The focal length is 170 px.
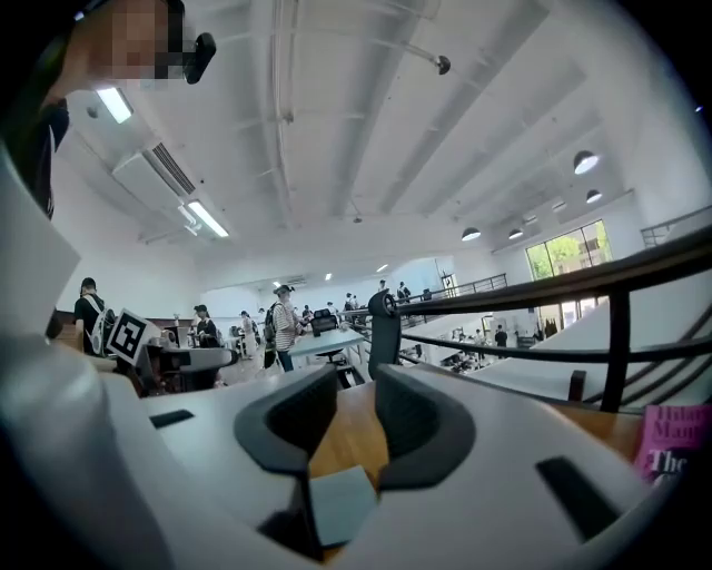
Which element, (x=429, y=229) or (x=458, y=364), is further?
(x=429, y=229)

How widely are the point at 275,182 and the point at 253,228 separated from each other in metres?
1.683

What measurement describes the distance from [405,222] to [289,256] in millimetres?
3609

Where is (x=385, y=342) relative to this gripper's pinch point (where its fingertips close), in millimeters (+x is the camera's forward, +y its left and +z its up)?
(858, -182, -310)

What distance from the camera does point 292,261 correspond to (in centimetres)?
408.3

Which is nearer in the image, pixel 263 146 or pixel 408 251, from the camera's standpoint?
pixel 263 146

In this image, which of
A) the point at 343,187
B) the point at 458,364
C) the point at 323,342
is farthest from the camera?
the point at 458,364

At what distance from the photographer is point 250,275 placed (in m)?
3.761

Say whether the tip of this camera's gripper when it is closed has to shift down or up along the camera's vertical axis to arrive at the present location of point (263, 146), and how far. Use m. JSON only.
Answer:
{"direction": "up", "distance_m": 2.022}

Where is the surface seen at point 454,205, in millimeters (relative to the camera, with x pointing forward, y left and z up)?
(4439, -3003, 2340)

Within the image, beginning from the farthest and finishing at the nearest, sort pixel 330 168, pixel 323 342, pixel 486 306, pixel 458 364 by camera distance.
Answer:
pixel 458 364 > pixel 330 168 > pixel 323 342 > pixel 486 306

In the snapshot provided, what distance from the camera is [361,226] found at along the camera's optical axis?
4.685 meters

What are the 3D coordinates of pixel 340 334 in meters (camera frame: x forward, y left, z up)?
(2.119, 0.199, -0.687)

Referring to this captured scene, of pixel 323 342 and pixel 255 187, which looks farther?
pixel 255 187

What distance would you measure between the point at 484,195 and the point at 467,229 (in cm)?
152.7

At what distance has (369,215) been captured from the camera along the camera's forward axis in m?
4.784

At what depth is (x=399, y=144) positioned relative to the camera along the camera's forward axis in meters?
2.537

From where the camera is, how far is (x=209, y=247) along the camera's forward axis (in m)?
3.508

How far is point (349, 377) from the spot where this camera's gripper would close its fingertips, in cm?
269.4

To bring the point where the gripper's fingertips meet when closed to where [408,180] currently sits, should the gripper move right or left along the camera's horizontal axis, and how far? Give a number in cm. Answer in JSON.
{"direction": "right", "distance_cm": 122.0}

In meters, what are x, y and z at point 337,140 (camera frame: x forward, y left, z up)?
(2.219, 0.299, 2.269)

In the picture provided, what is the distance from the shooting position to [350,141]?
7.555 ft

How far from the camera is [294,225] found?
402.0cm

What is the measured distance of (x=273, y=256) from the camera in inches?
156.20

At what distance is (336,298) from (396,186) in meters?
4.078

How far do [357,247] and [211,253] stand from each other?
12.897 ft

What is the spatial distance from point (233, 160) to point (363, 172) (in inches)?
93.96
